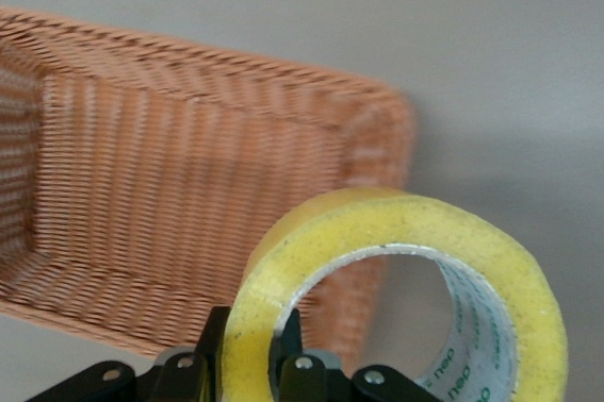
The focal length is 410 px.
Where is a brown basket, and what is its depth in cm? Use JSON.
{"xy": [126, 162], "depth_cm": 36.0}
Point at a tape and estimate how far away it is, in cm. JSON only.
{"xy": [501, 367], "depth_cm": 13.4}
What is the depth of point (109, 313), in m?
0.346
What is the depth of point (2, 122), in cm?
33.9
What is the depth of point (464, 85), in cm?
31.5
